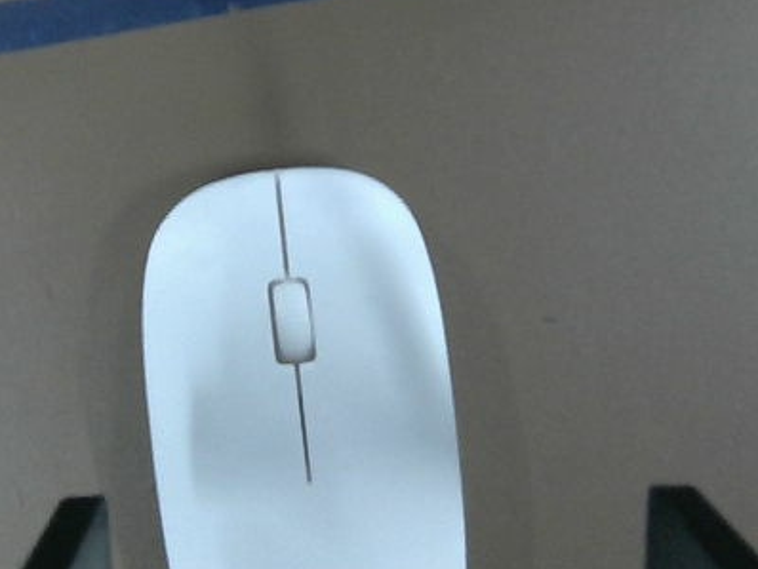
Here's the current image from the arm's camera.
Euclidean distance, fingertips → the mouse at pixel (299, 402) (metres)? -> 0.023
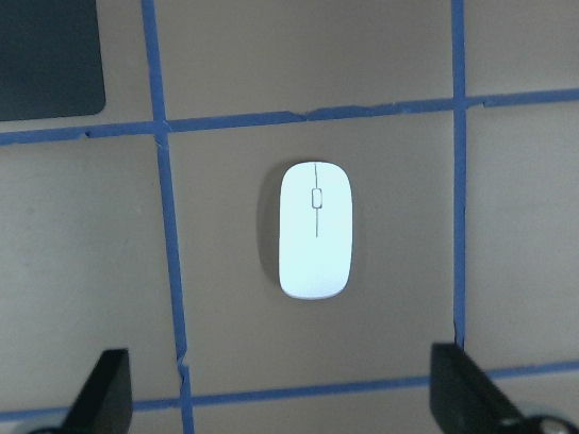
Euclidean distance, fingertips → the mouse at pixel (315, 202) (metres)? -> 0.235
